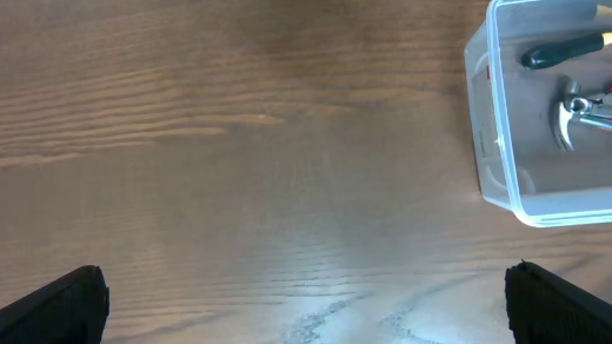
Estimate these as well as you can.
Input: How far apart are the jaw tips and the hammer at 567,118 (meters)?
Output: Around 0.378 meters.
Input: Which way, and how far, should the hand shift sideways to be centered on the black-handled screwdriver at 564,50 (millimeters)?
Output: Right: 236 millimeters.
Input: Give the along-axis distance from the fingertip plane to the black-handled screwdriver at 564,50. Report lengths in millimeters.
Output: Around 304 millimeters.
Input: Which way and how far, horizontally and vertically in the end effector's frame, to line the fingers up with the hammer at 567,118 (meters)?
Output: Right: 0.244 meters and down: 0.067 meters.
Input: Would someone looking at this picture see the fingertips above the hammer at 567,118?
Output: No.
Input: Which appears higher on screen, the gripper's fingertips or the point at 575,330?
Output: The gripper's fingertips.
